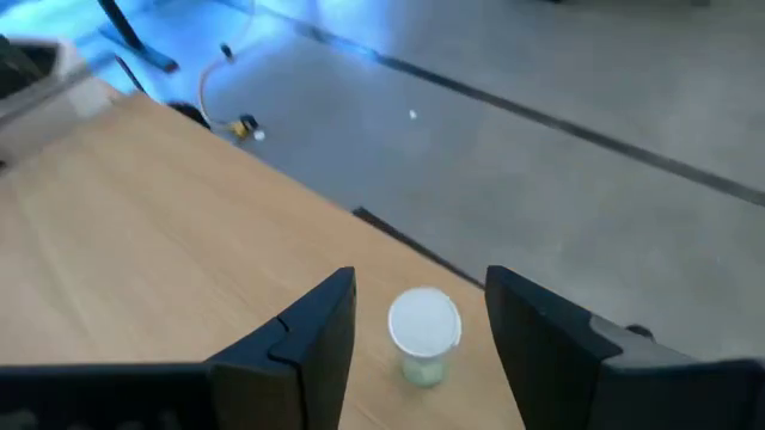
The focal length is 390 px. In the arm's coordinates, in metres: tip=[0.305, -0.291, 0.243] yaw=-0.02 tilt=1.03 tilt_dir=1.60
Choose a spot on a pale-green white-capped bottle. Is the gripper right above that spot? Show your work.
Pale-green white-capped bottle: at (423, 332)
Where the gripper would land: (428, 333)
Error right in the image ≈ -0.002 m
Error up in the image ≈ 0.000 m
Image right, in the arm's axes = (cos(yaw), sin(yaw)) = (cos(-0.02), sin(-0.02)) = (1.000, -0.020)
Image up, in the arm's axes = (-sin(yaw), cos(yaw)) = (0.020, 1.000)
Move = error right × image right + error up × image up = -0.002 × (1.000, -0.020) + 0.000 × (0.020, 1.000) = (-0.002, 0.000) m
Goal = tip + move = (0.305, -0.291) + (-0.002, 0.000) = (0.303, -0.291) m
Length of the move = √((-0.002)² + 0.000²) = 0.002 m
Lined up (within 0.02 m)? 0.002 < 0.02, so yes
